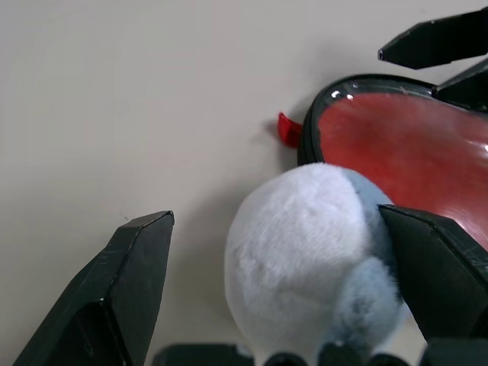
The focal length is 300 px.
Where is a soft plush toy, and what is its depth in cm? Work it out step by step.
Pixel: (310, 270)
Edges: (225, 276), (392, 253)
Apparent size = √((392 − 225)² + (276 − 253)²) = 169 px
Real size ≈ 5.2 cm
Depth = focal length × real size ÷ apparent size = 300 × 5.2 ÷ 169 = 9.2 cm
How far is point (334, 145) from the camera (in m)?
0.19
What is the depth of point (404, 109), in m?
0.22
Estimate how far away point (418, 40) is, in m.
0.19
